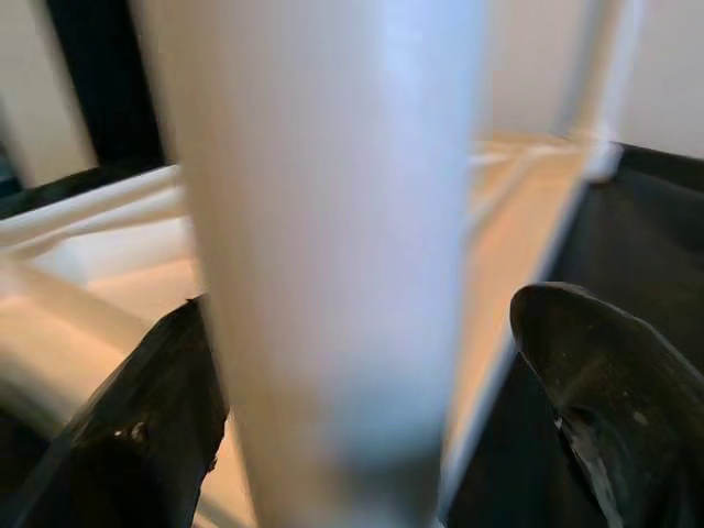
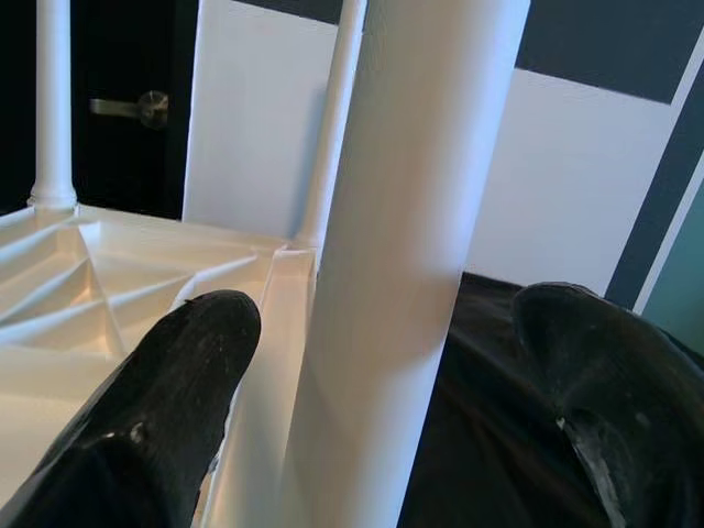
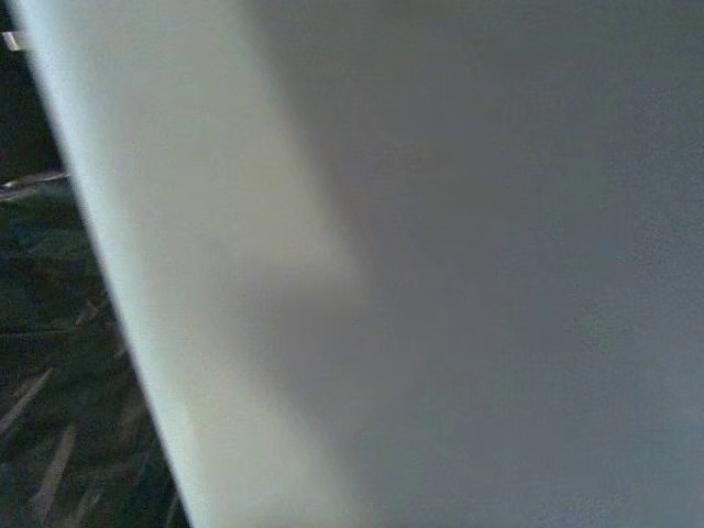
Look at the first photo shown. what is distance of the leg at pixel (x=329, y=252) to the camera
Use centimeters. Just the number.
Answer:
5.8
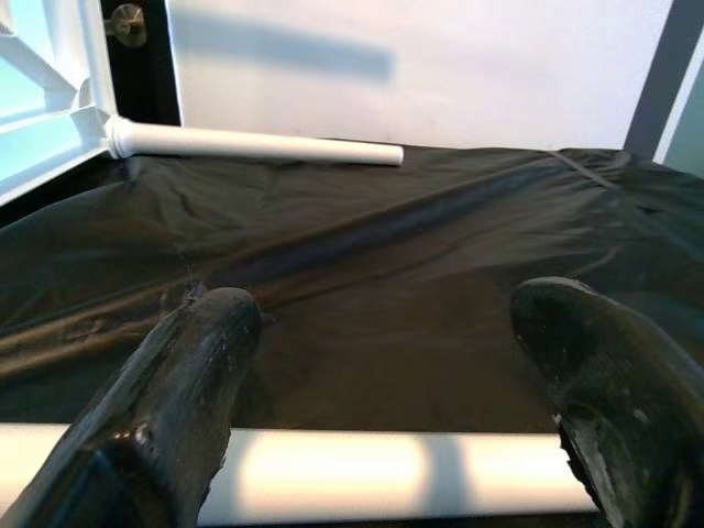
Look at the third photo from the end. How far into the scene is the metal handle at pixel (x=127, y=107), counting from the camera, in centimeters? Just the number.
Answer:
76.1
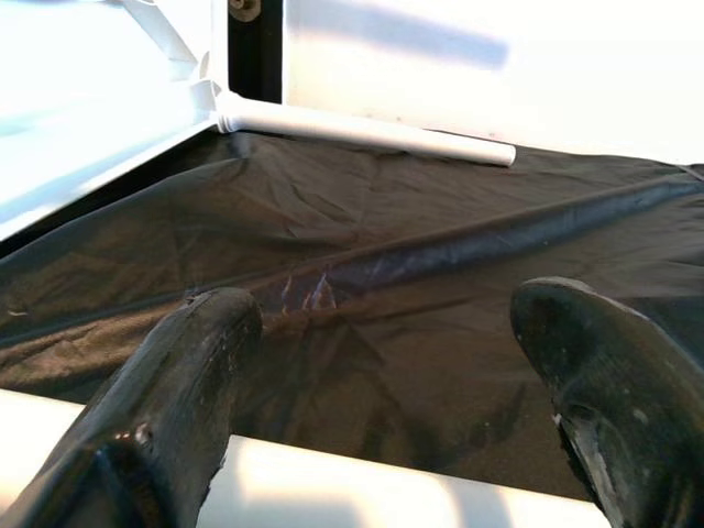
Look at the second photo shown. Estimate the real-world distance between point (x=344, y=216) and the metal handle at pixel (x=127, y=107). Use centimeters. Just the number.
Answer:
80.8
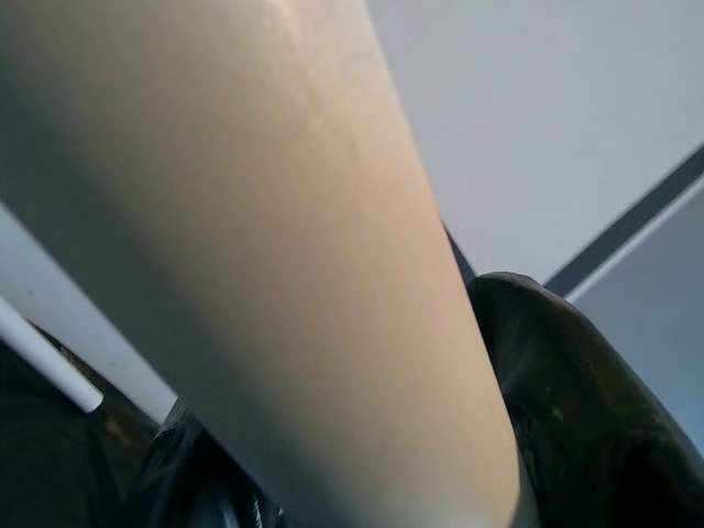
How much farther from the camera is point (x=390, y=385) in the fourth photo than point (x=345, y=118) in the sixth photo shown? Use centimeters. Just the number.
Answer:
16.2
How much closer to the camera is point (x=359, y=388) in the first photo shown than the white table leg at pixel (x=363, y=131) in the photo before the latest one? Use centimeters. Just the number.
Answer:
48.5
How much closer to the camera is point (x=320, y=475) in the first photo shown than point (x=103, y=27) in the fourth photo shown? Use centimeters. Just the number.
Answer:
45.5
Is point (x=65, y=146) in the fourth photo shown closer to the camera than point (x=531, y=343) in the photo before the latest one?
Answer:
no
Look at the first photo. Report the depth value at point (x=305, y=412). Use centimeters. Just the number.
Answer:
6.5
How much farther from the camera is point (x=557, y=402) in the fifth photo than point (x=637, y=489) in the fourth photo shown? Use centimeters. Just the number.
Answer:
2.1
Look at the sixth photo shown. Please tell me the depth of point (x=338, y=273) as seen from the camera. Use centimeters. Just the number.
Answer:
5.5
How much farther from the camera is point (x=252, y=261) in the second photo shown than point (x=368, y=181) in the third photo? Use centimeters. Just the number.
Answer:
45.1
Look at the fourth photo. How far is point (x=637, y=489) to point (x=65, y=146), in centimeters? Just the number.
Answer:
54.7
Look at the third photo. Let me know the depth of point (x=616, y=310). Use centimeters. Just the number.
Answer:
6.8
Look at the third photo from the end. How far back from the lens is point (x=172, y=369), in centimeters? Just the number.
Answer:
6.4
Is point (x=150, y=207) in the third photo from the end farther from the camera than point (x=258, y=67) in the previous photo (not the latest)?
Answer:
no
